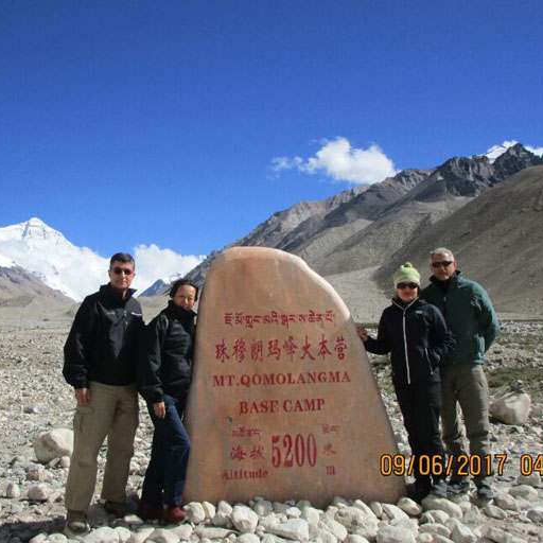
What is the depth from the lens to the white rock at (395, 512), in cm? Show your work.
Edges: (382, 509), (409, 517)
Actual span across the line of sight ≈ 25.5 cm
Span in the image = √((409 - 382)² + (517 - 509)²) = 28 px
Focal length ≈ 570 px
Depth = focal length · actual span / span in the image = 570 · 25.5 / 28 = 519.1 cm
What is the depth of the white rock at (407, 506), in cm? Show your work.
Edges: (399, 499), (420, 515)
Actual span across the line of sight ≈ 24.4 cm
Span in the image = √((420 - 399)² + (515 - 499)²) = 26 px
Depth = focal length · actual span / span in the image = 570 · 24.4 / 26 = 534.9 cm
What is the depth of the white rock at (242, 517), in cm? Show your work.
Edges: (244, 505), (244, 533)
Actual span across the line of sight ≈ 24.0 cm
Span in the image = 533 - 505 = 28 px
Depth = focal length · actual span / span in the image = 570 · 24.0 / 28 = 488.6 cm
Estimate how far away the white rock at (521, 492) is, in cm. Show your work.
Edges: (509, 489), (538, 495)
Actual span across the line of sight ≈ 29.4 cm
Span in the image = √((538 - 509)² + (495 - 489)²) = 30 px
Depth = focal length · actual span / span in the image = 570 · 29.4 / 30 = 558.6 cm
